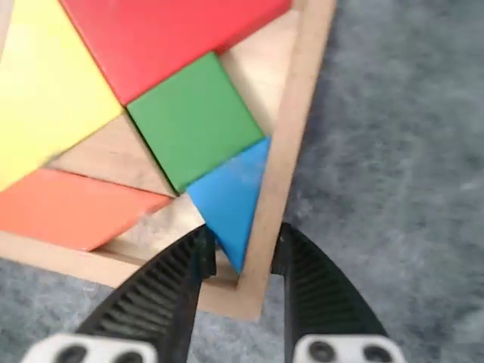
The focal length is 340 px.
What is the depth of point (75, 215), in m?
0.144
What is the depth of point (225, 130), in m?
0.135
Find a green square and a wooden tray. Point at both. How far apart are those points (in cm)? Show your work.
Green square: pixel (195, 116), depth ≈ 13.5 cm
Wooden tray: pixel (299, 122), depth ≈ 12.8 cm
Gap in the image plane ≈ 4.0 cm
Depth gap = 13.5 - 12.8 = 0.7 cm
Distance = √(gap in the image plane² + depth gap²) = √(4.0² + 0.7²) = 4.1 cm
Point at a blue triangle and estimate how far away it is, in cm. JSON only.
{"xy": [231, 198], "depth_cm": 13.6}
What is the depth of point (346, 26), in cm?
13.6
